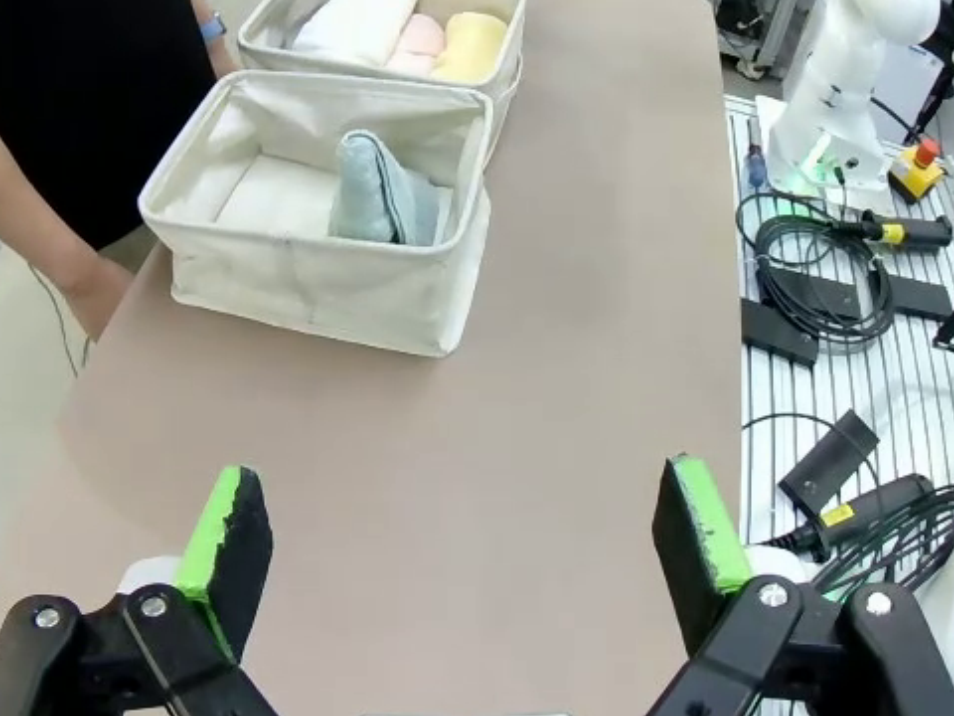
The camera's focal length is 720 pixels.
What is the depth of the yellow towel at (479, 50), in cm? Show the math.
Real size ~ 6.5 cm
Edge pixels: (445, 42), (500, 55)
Apparent size = sqrt((500 - 445)**2 + (55 - 42)**2) = 57 px
Depth = focal length * real size / apparent size = 720 * 6.5 / 57 = 82.1 cm
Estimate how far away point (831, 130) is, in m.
0.96
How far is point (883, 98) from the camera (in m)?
2.07
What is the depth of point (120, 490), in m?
0.54
